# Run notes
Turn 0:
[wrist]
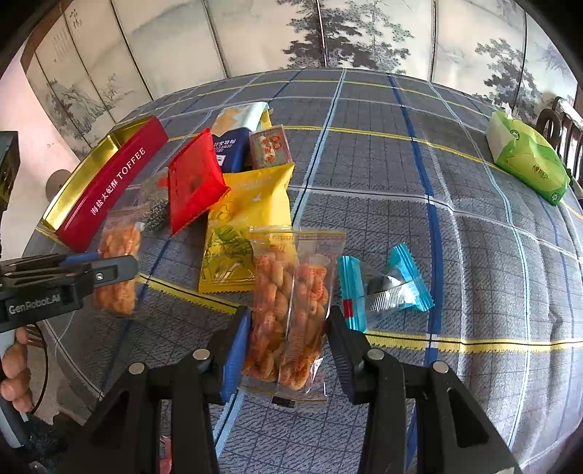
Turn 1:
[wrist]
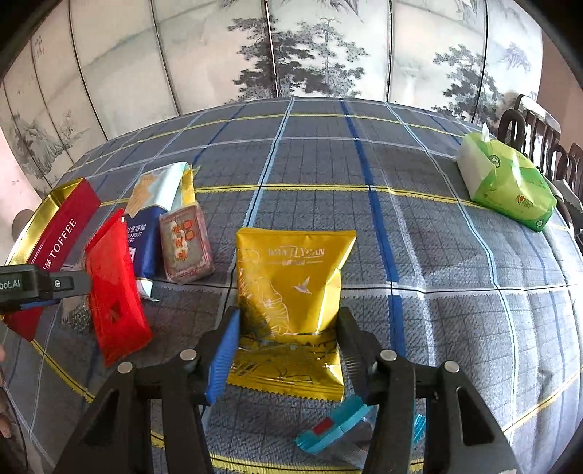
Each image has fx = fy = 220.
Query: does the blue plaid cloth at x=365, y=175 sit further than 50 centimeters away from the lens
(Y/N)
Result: N
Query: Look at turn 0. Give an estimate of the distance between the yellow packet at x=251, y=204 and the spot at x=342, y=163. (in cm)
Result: about 10.3 centimeters
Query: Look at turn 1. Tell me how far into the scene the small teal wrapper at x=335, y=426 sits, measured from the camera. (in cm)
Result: about 7.4 centimeters
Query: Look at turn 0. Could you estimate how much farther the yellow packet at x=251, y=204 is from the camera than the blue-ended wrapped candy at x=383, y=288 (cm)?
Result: about 4.1 centimeters
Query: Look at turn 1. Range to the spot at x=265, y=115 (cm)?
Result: about 34.5 centimeters
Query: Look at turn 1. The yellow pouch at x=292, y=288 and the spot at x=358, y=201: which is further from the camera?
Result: the spot at x=358, y=201
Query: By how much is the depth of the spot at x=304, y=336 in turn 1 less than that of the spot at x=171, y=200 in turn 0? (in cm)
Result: 7.2 centimeters
